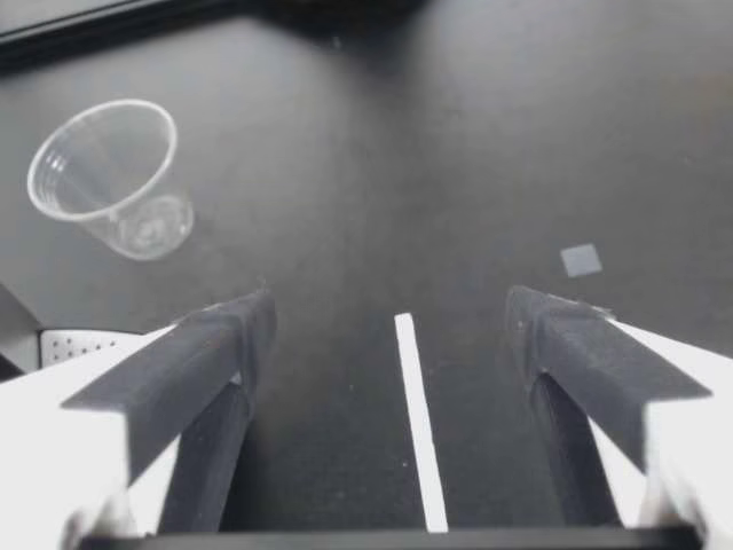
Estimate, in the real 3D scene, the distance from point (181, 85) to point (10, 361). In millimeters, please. 254 millimeters
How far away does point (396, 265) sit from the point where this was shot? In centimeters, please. 42.5 centimeters
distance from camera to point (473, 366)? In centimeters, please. 38.3 centimeters
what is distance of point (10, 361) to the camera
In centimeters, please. 37.6 centimeters
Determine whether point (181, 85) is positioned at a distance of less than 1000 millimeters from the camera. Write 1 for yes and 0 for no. 1
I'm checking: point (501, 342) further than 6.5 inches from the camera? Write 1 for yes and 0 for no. 1
